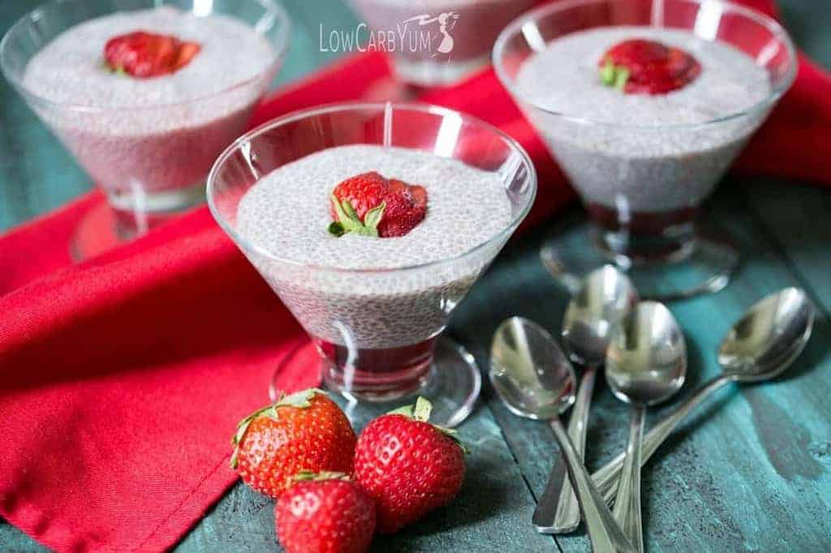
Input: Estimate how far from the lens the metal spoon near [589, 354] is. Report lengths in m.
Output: Its depth is about 0.573 m.
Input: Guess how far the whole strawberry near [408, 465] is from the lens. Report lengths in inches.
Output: Roughly 19.4 in from the viewpoint.
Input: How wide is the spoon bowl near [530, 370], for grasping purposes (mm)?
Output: 25 mm or so.
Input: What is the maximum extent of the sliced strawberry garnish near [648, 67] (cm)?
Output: Roughly 3.7 cm.
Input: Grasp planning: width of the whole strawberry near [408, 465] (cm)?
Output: 3.2 cm or so.
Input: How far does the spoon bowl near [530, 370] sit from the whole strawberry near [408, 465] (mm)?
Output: Straight line: 83 mm.
